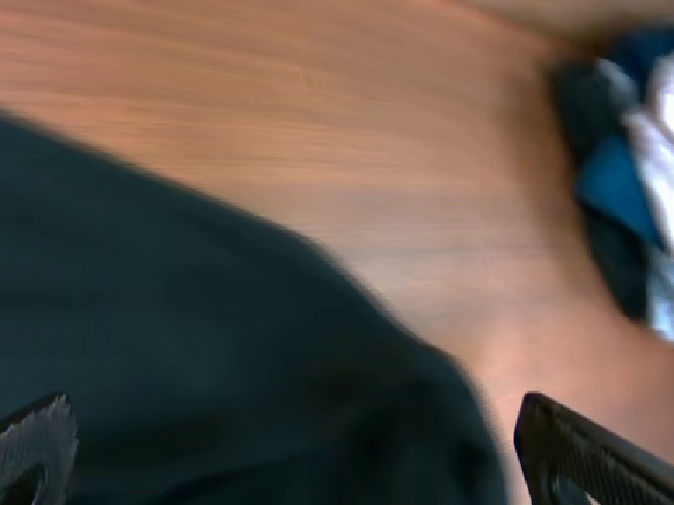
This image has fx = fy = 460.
[request] What's the distance from my viewpoint to pixel (x=18, y=452)?
[reply] 0.072 m.
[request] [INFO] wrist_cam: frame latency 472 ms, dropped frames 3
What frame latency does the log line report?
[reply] 472 ms
[request] Pixel (x=464, y=45) — depth?
[reply] 0.410 m.
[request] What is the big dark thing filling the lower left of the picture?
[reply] A piece of dark fabric
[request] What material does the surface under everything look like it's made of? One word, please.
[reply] Wood
[request] Does pixel (x=430, y=234) lie farther from the camera than the black cloth seen at (x=103, y=309)? Yes or no?
[reply] Yes.
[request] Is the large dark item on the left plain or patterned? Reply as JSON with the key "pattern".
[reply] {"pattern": "plain"}
